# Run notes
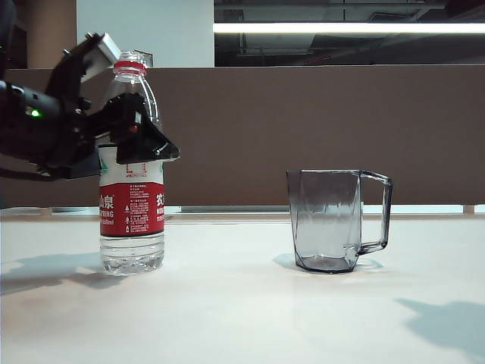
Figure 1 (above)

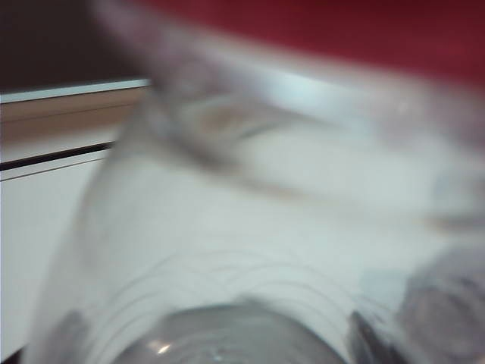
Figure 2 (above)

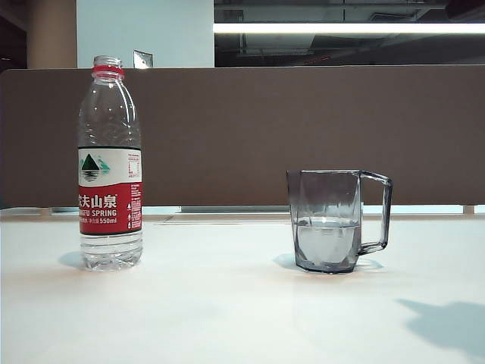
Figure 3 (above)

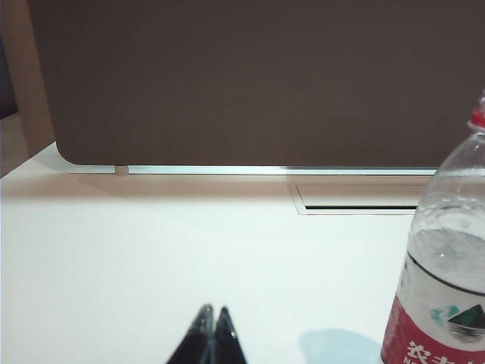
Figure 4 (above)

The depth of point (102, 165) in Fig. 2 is 34.2 centimeters.
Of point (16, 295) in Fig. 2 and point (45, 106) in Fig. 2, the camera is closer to point (16, 295) in Fig. 2.
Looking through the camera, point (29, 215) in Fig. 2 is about 27.7 centimeters away.
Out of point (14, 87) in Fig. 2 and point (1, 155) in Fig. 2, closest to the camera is point (1, 155) in Fig. 2.
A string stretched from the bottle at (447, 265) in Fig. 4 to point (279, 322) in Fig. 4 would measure 17.9 centimeters.
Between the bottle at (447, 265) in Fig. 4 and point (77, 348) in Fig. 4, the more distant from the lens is point (77, 348) in Fig. 4.
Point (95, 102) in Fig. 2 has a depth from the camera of 44.2 centimeters.
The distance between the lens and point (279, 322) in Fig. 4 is 32.2 centimeters.
